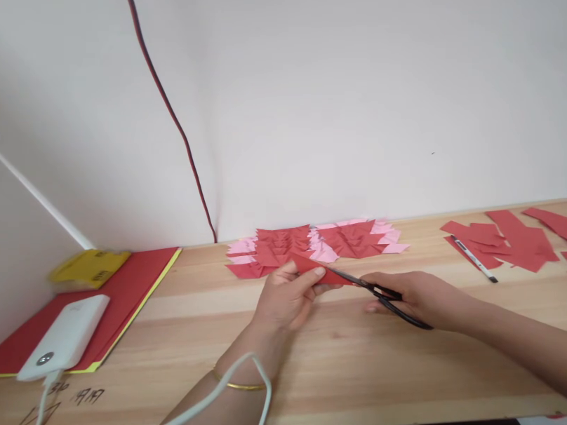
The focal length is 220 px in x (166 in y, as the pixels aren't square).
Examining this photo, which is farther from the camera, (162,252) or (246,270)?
(162,252)

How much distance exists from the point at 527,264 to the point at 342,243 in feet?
1.01

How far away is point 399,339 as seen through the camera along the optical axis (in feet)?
0.92

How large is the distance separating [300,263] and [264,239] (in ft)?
0.72

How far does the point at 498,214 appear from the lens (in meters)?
0.43

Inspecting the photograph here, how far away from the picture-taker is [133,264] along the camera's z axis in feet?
1.90

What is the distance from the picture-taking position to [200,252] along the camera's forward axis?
21.77 inches

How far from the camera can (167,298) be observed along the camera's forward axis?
45.4 cm

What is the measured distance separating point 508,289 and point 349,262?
243 millimetres

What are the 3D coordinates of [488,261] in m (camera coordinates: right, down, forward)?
(0.350, 0.112, 0.336)

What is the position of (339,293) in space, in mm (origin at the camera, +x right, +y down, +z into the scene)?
(97, 182, 362)

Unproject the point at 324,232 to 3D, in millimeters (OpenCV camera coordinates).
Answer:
(94, 60, 482)

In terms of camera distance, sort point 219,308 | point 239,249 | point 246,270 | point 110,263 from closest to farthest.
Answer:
point 219,308 → point 246,270 → point 239,249 → point 110,263

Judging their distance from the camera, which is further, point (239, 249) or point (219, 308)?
point (239, 249)

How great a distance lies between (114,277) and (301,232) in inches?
17.50

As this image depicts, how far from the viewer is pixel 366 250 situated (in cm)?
41.8

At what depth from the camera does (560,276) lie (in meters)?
0.29

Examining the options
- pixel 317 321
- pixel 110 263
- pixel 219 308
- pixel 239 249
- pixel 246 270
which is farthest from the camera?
pixel 110 263

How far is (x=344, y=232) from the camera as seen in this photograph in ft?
1.51

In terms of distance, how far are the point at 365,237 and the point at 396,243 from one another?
61mm

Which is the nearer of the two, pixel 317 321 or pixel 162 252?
pixel 317 321

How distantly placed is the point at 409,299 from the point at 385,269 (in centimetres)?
14.0

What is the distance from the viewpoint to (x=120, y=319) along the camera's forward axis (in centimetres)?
43.5
